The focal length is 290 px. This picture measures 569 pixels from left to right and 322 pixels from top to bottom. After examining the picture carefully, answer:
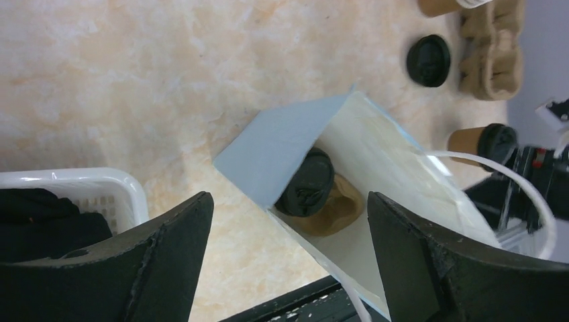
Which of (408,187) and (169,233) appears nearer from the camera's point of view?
(169,233)

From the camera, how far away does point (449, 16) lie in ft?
1.862

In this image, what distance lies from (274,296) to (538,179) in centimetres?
40.0

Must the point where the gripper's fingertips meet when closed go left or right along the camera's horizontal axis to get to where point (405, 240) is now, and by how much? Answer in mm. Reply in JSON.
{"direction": "right", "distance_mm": 40}

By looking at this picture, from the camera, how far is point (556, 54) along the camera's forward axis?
0.610 metres

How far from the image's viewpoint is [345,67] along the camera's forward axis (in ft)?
1.618

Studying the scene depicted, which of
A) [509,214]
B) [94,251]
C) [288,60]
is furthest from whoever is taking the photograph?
[288,60]

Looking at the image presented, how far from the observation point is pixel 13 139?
0.338 metres

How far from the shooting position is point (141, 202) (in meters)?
0.301

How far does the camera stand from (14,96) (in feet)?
1.097

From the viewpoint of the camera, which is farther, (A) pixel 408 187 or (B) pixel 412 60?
(B) pixel 412 60

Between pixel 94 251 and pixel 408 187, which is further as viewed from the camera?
pixel 408 187

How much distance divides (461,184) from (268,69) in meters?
0.485

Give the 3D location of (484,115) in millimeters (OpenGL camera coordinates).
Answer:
(429, 100, -632)

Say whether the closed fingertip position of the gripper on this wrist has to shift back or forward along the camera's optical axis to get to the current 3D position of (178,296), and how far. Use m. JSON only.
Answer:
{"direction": "back", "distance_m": 0.046}

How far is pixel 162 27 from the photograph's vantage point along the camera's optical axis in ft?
1.262

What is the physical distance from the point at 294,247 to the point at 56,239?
323 mm

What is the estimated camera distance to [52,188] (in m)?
0.308

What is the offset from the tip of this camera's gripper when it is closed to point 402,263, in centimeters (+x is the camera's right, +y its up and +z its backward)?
(4.0, -1.7, 4.6)

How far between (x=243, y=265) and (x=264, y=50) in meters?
0.334

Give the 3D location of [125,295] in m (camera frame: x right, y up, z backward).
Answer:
(-0.040, -0.033, -0.071)

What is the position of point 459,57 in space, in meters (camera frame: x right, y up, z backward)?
(0.347, 0.212, -0.587)

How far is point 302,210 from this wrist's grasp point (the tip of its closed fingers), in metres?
0.213

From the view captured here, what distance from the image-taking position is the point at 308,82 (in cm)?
47.0

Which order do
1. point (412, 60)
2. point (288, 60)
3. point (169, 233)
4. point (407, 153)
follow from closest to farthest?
point (169, 233), point (407, 153), point (288, 60), point (412, 60)

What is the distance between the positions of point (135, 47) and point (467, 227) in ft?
1.445

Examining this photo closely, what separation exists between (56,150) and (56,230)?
11.5 centimetres
